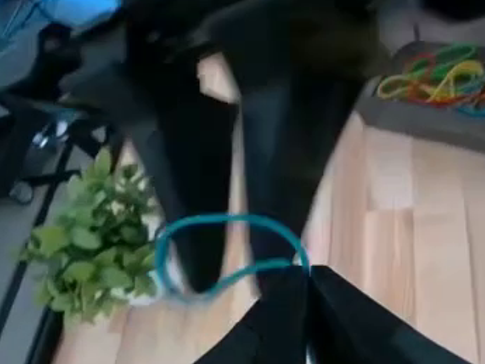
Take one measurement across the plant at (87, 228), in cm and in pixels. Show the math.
True span: about 11.4 cm
Endpoints: (68, 181), (119, 303)
Span in the image = sqrt((119 - 68)^2 + (303 - 181)^2) = 132 px
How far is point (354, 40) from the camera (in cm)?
11.8
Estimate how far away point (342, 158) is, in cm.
48.1
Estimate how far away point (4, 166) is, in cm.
216.1
